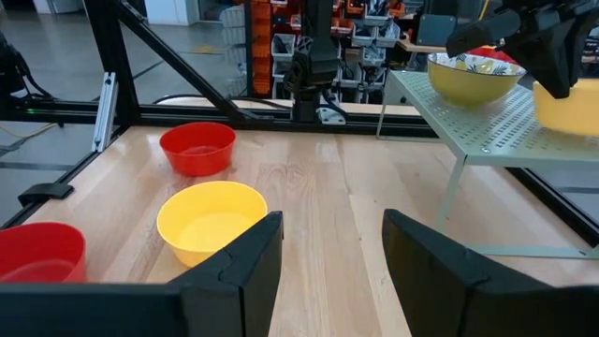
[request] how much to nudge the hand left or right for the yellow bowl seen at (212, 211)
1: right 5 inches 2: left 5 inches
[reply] 2
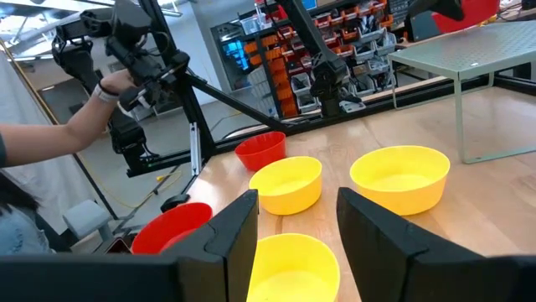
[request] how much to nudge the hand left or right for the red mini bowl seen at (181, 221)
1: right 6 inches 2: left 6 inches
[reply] 2
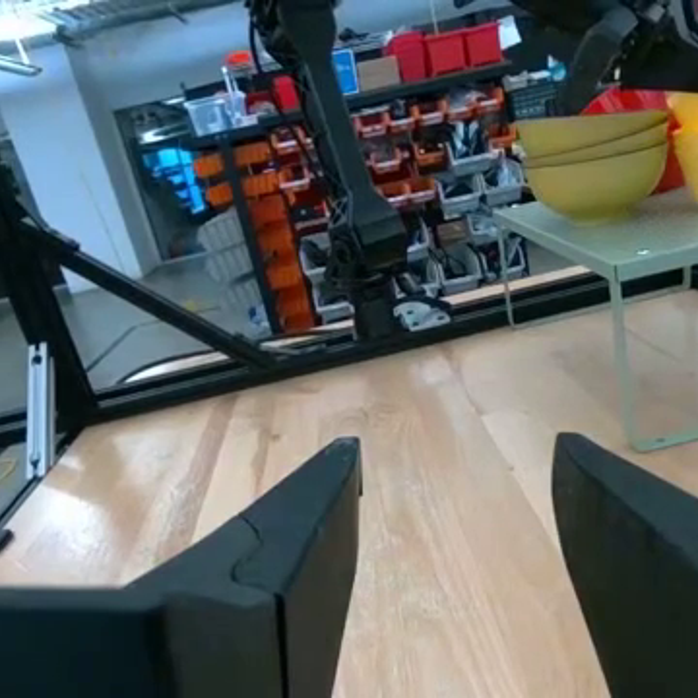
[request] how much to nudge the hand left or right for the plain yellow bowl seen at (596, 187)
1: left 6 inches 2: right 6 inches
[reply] 2
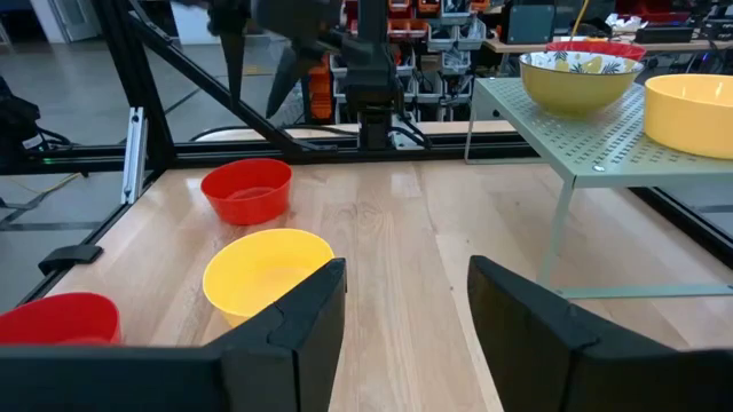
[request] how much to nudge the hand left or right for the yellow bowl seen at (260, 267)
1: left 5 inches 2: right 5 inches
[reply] 1
